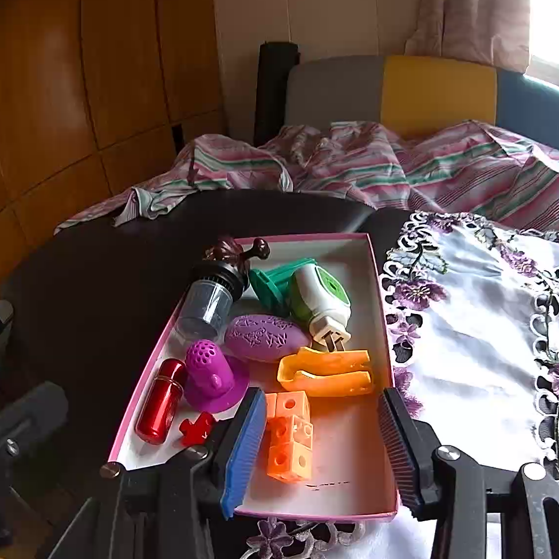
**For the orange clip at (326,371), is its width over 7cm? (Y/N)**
N

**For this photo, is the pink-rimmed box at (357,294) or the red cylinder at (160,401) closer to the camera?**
red cylinder

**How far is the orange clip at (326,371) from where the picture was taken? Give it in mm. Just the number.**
218

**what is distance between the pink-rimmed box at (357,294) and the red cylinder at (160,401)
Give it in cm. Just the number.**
21.3

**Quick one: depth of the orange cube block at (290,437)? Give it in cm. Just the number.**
17.3

